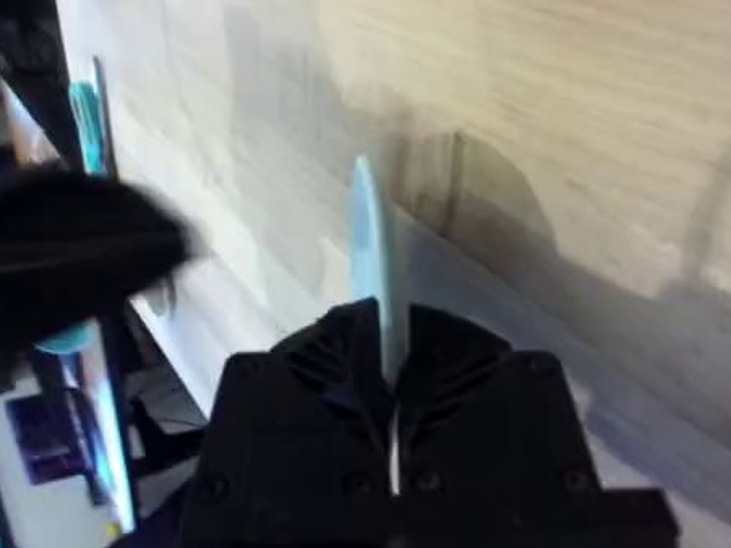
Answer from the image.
Q1. Compute the depth of the spot at pixel [54, 320] in camera coordinates.
(A) 0.18 meters
(B) 0.11 meters
A1. A

Q2. By what amount is the spot at pixel [42, 474] deeper than the spot at pixel [725, 453]?
(A) 1.32 meters
(B) 2.02 meters
A2. B

Q3. between the spot at pixel [550, 289] and the spot at pixel [679, 245] which is further from camera
(A) the spot at pixel [550, 289]
(B) the spot at pixel [679, 245]
A3. A

Q4. The spot at pixel [707, 276] from the spot at pixel [42, 474], distance?
(A) 0.91 meters
(B) 1.51 meters
(C) 4.11 meters
(D) 2.49 meters
A4. D

